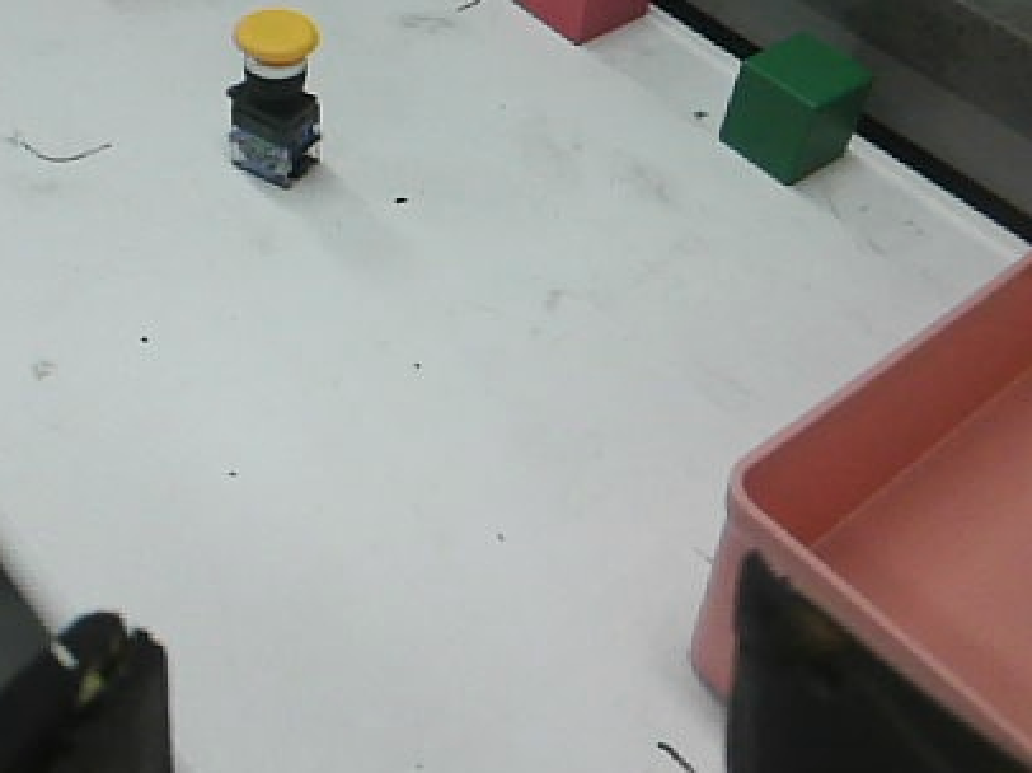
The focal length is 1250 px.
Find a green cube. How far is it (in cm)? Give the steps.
Pixel: (799, 90)
Opposite edges: (762, 169), (825, 44)
Span in pixels = sqrt((825 - 762)**2 + (169 - 44)**2) = 140 px
Real span ~ 6.9 cm
Distance from the camera = focal length * real span / span in pixels = 1250 * 6.9 / 140 = 61.6 cm
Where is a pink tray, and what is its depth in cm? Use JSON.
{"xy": [1010, 507], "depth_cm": 50.3}
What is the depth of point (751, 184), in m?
0.637
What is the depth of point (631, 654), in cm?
45.0
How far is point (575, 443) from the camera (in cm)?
51.4
